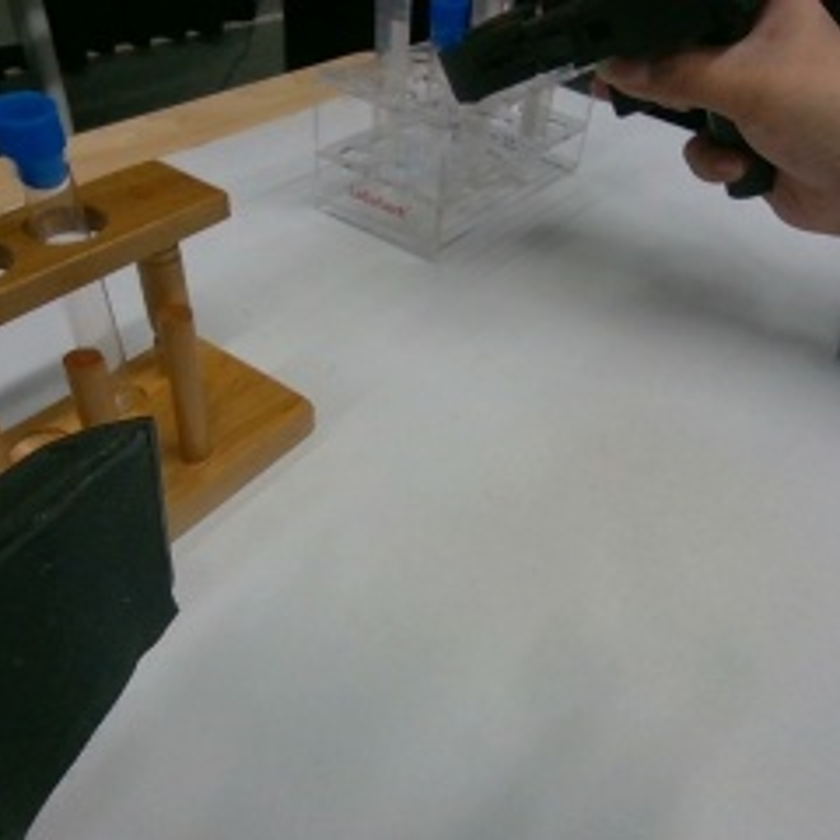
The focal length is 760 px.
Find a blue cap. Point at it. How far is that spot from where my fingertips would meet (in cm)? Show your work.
Where the fingertips would meet: at (527, 471), depth ≈ 11.4 cm
Blue cap: at (22, 113), depth ≈ 18.6 cm
Forward = object depth - fingertip depth = 18.6 - 11.4 = 7.2 cm
Right of the fingertips ≈ -11.8 cm
Down from the fingertips ≈ -8.3 cm
Straight-line distance = sqrt(forward^2 + right^2 + down^2) = sqrt(7.2^2 + (-11.8)^2 + (-8.3)^2) = 16.1 cm
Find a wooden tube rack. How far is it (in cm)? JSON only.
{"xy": [187, 386], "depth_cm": 22.8}
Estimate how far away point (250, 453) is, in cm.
25.9
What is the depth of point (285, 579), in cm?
23.8
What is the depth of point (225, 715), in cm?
20.5
